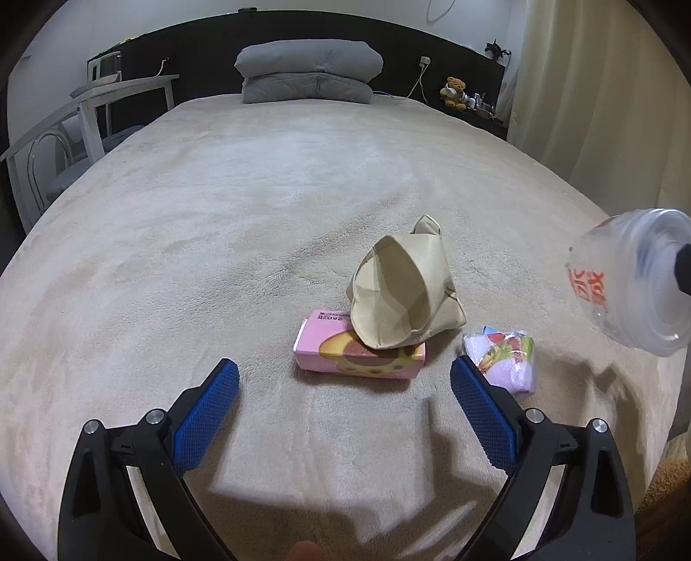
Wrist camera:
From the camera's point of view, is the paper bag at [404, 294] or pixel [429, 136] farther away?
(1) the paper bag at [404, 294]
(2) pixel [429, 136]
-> (2)
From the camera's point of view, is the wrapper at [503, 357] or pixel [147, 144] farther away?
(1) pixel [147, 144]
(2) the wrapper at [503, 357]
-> (1)
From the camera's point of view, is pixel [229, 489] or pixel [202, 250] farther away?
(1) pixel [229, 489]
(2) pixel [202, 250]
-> (2)
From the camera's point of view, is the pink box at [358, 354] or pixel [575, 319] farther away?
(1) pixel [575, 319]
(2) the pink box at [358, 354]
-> (1)
